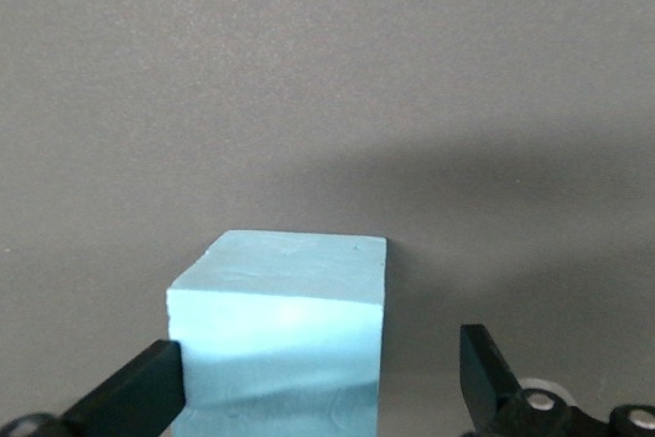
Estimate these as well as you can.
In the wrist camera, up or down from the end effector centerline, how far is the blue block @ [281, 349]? Up by 17 millimeters.
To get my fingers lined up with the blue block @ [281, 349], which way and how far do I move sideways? Left by 9 millimeters.
